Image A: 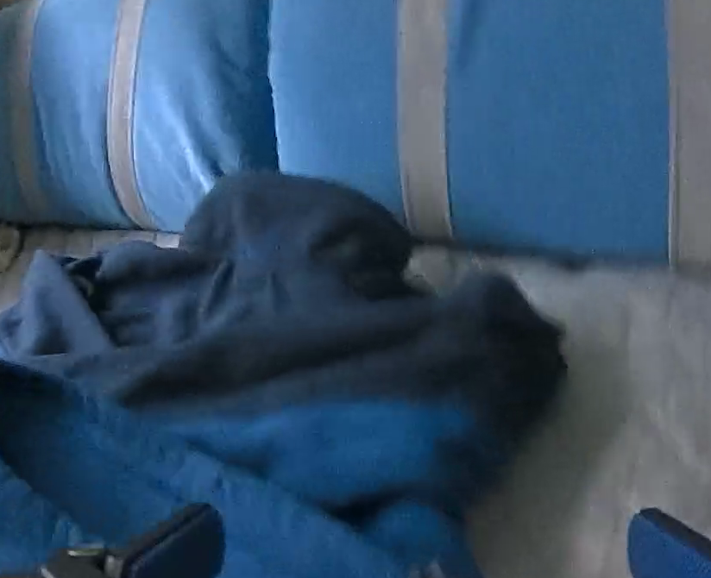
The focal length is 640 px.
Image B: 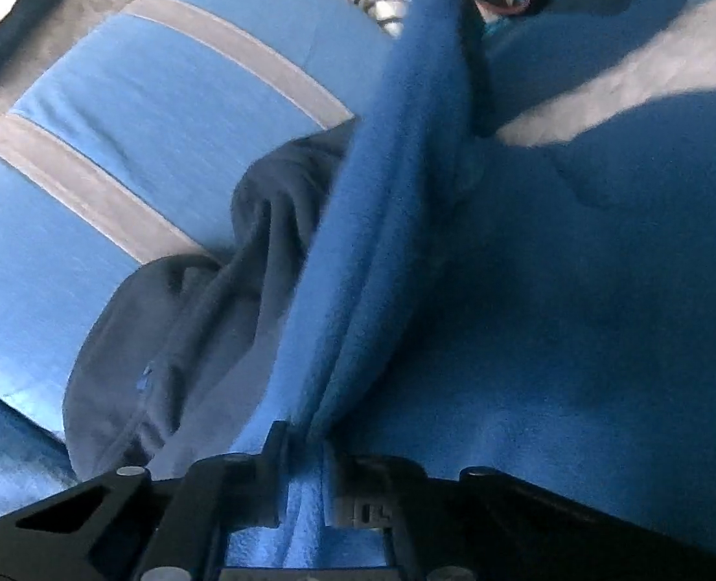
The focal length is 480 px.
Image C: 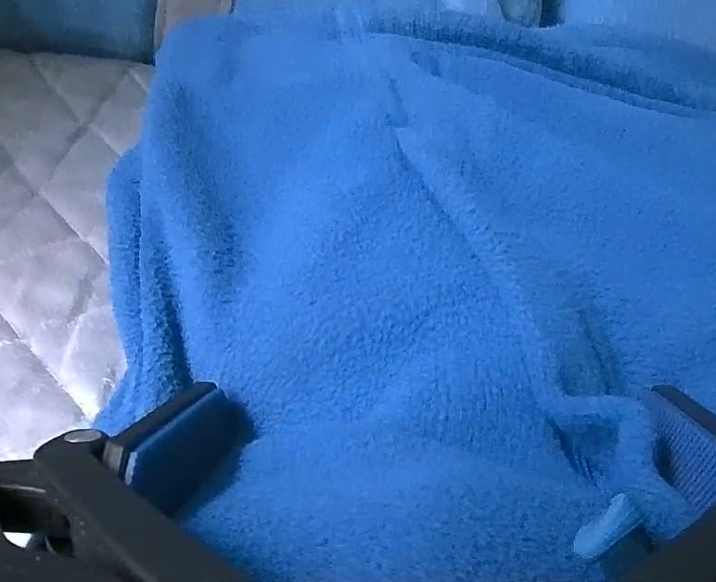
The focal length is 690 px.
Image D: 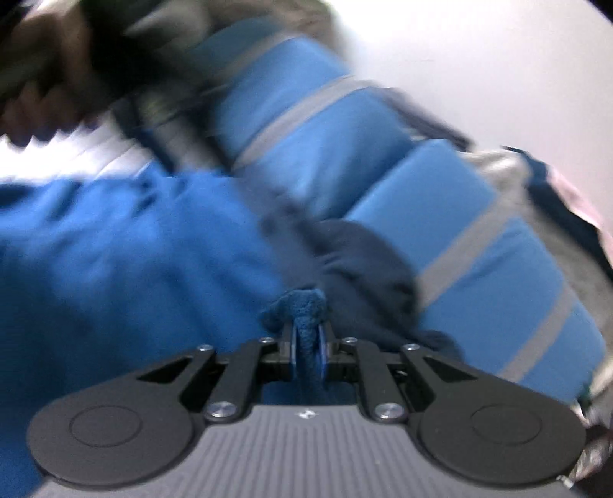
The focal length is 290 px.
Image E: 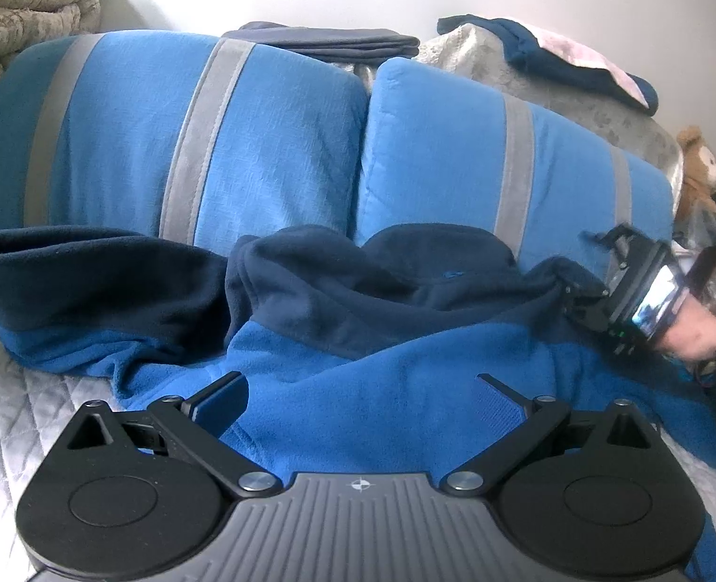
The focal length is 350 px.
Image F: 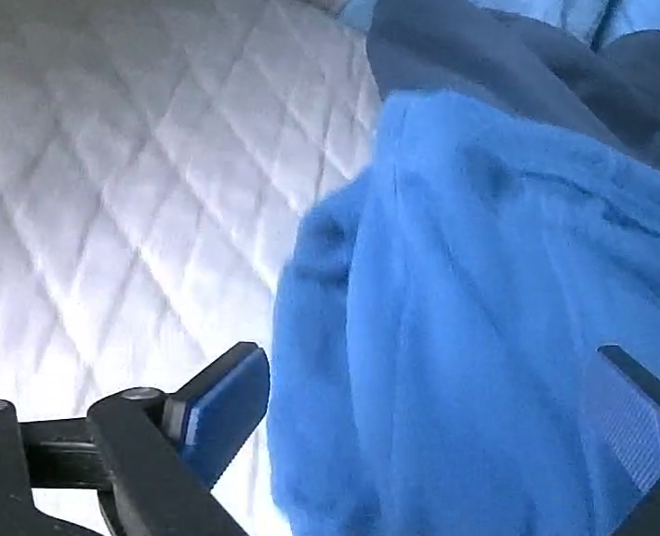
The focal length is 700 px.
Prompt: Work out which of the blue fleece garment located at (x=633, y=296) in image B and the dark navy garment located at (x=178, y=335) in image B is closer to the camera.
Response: the blue fleece garment

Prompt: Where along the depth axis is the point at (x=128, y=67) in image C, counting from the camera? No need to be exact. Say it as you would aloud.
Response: thirty-eight centimetres

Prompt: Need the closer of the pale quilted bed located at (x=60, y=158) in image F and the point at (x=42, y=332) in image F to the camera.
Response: the point at (x=42, y=332) in image F

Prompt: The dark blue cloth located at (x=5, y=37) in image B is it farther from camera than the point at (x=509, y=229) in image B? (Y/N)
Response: Y

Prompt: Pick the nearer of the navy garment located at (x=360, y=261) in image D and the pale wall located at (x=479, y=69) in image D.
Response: the navy garment

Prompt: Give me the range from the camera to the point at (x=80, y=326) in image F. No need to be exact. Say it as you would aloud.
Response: twenty-five centimetres

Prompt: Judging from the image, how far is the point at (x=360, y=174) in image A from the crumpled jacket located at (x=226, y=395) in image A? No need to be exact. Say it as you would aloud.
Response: twenty-eight centimetres

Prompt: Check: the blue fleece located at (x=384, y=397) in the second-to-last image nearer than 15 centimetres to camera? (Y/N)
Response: N

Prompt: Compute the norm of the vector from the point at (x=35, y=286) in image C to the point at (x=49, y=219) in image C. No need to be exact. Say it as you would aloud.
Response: five centimetres

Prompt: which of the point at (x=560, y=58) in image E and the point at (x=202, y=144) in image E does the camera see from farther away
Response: the point at (x=560, y=58) in image E

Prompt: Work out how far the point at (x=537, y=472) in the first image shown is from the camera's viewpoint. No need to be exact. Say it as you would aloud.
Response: thirty-one centimetres

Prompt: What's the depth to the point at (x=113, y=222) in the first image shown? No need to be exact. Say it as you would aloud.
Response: seventy-seven centimetres

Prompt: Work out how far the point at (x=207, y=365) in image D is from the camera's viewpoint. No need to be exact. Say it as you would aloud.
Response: eight centimetres

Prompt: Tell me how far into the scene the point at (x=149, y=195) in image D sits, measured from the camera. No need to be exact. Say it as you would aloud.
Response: thirty centimetres

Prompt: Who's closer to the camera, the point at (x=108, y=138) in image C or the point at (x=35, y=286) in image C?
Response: the point at (x=35, y=286) in image C

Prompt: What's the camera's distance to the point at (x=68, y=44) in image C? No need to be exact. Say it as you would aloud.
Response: thirty-five centimetres

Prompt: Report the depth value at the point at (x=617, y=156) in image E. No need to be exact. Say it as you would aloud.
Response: forty-one centimetres

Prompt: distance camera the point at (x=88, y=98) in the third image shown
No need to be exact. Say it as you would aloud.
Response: thirty-six centimetres

